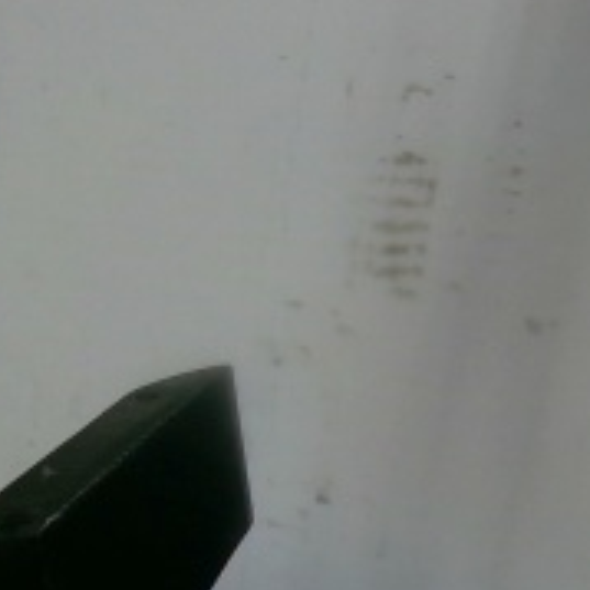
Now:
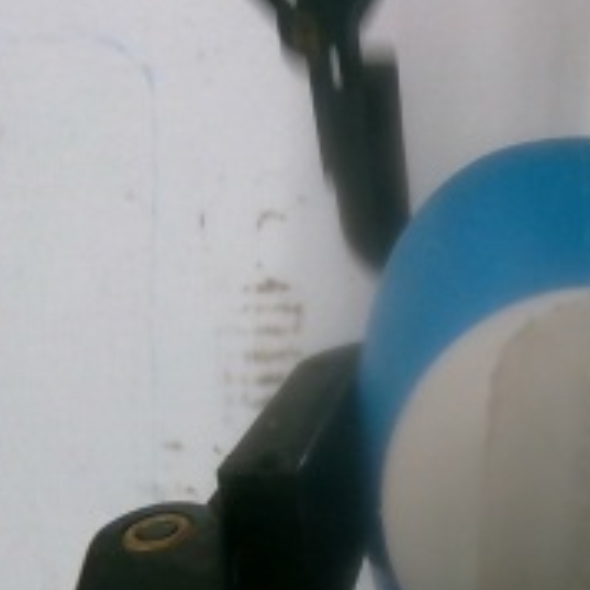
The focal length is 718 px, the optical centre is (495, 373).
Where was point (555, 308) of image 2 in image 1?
moved
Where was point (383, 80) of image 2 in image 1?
moved
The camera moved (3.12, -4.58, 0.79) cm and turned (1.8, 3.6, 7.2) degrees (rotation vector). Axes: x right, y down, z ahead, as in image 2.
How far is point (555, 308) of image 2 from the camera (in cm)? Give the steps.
In image 1: it moved, so can't triangulate
Depth ≈ 6.7 cm
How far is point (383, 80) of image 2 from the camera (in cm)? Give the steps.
In image 1: it moved, so can't triangulate
Depth ≈ 12.6 cm
